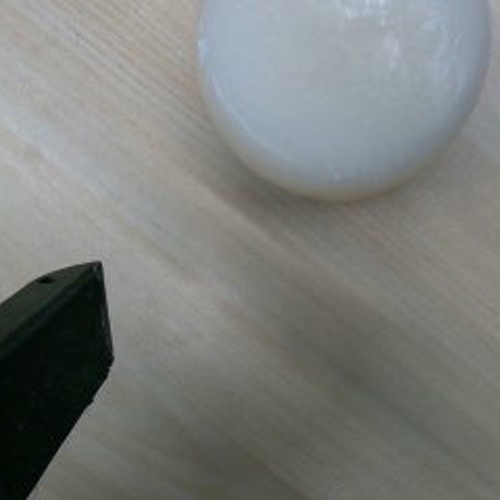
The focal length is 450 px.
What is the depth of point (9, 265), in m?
0.142
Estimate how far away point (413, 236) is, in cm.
13.9
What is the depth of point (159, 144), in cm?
13.5
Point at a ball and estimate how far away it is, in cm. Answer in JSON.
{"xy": [344, 88], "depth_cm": 9.5}
